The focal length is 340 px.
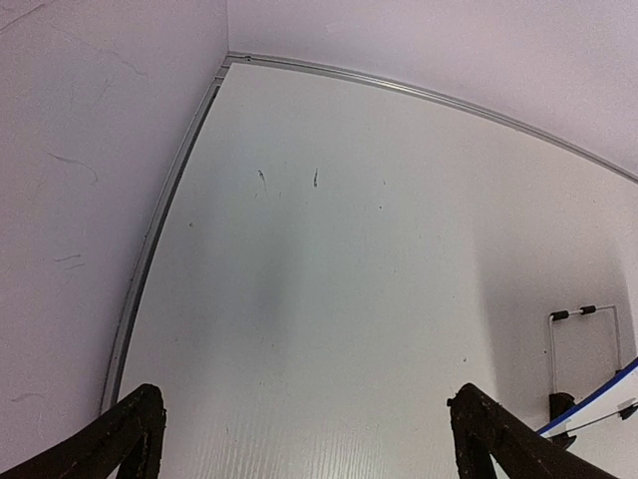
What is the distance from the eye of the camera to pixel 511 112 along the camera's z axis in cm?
50.1

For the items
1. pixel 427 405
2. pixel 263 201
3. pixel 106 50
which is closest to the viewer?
pixel 106 50

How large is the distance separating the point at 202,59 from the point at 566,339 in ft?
1.98

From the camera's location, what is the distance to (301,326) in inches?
12.56

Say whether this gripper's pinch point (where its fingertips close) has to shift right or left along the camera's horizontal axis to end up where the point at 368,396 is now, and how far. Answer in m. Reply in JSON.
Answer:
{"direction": "right", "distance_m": 0.055}

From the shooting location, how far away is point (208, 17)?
1.217 feet

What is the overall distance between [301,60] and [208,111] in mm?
181

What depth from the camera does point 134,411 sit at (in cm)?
7.6

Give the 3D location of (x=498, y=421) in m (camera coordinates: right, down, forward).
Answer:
(0.048, 0.047, 0.068)

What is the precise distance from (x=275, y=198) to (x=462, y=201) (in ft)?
0.77

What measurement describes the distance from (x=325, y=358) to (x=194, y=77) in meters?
0.37

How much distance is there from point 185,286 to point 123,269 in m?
0.07

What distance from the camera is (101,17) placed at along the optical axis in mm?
182

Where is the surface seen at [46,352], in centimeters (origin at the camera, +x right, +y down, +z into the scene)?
(-19.9, 9.0, 19.2)

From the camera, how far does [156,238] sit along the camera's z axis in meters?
0.34

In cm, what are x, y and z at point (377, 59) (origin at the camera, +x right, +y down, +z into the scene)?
(10.4, -27.1, 47.6)

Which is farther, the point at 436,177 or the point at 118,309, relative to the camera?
the point at 436,177

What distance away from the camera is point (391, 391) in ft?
0.98

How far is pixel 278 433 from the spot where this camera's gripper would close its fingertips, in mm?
225

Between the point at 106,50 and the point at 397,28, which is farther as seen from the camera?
the point at 397,28

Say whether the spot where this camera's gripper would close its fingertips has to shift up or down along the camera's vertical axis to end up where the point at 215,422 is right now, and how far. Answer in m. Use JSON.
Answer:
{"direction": "down", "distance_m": 0.122}

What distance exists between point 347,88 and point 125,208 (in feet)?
1.14

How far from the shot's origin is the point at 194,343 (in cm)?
30.0

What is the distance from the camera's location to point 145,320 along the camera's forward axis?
302 millimetres

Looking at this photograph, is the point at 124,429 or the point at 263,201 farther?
the point at 263,201

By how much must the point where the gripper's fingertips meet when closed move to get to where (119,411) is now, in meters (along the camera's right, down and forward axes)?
(-0.051, -0.005, -0.022)

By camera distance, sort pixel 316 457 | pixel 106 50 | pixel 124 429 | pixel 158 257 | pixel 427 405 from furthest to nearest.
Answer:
pixel 158 257 → pixel 427 405 → pixel 316 457 → pixel 106 50 → pixel 124 429
